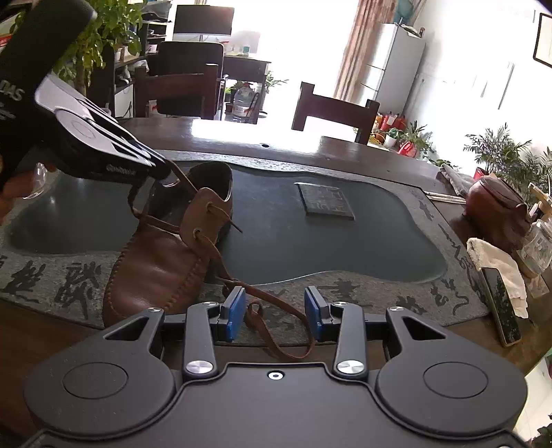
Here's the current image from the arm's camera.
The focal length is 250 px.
**Camera distance of the square dark coaster at (326, 203)?**
45.5 cm

**Please tell me whether the brown leather shoe at (165, 255) or the spot at (140, 168) is farther from the camera.**
the brown leather shoe at (165, 255)

**What depth does the camera see the dark stone tea tray at (345, 248) at?**
37.6 cm

**i need the depth for the spot at (246, 251)**
33.4 cm

**Distance of the spot at (369, 17) from the lens?**
252.7 cm

